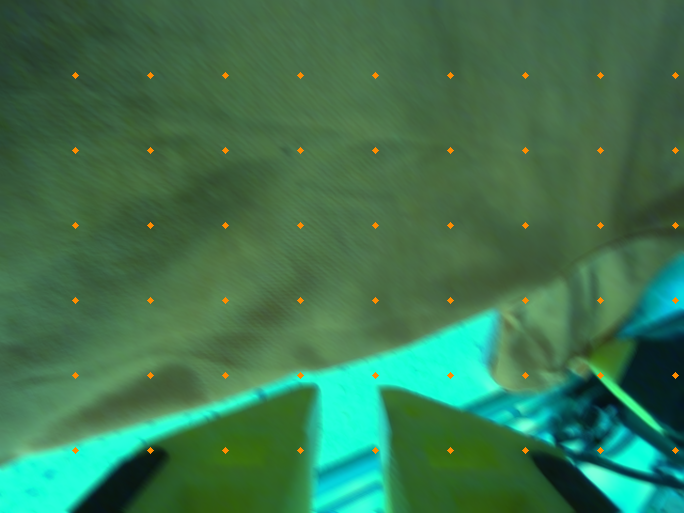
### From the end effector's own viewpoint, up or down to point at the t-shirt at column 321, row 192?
up

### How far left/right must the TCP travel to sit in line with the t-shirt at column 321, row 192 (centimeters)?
1.0cm left

